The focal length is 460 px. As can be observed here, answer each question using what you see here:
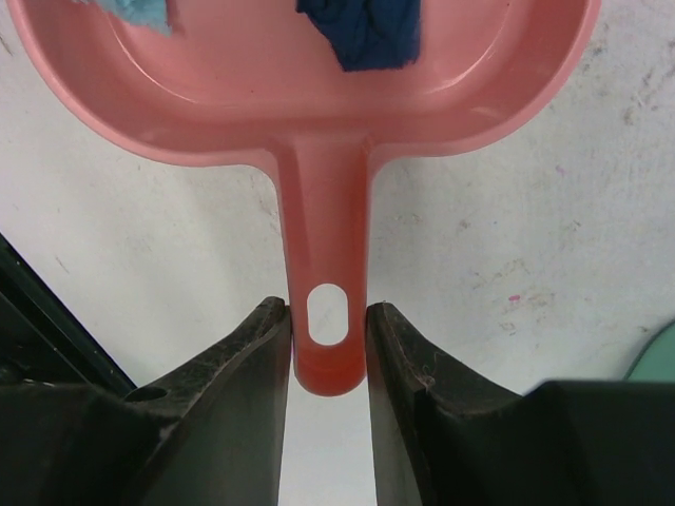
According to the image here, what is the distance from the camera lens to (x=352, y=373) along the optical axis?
0.149m

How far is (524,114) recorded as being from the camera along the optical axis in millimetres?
117

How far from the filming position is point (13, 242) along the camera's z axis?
201 millimetres

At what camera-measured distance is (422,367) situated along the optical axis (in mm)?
88

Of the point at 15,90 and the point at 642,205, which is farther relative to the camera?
the point at 642,205

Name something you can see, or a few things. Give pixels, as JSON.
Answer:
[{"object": "pink dustpan", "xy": [315, 116]}]

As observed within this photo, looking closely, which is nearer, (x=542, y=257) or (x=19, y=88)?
(x=19, y=88)

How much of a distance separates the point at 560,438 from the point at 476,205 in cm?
16.3

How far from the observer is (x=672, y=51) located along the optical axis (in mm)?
146

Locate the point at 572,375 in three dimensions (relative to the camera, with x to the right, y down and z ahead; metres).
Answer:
(0.133, 0.069, 0.257)

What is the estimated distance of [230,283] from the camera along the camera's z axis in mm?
215

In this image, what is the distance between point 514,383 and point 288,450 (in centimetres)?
15.8

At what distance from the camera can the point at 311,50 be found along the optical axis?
14.1 centimetres

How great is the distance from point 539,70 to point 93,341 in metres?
0.245

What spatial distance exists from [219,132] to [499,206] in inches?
4.49

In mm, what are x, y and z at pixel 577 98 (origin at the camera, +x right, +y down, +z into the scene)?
(83, -53, 157)

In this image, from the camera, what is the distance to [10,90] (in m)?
0.158

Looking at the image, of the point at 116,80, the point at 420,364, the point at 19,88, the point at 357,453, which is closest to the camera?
the point at 420,364
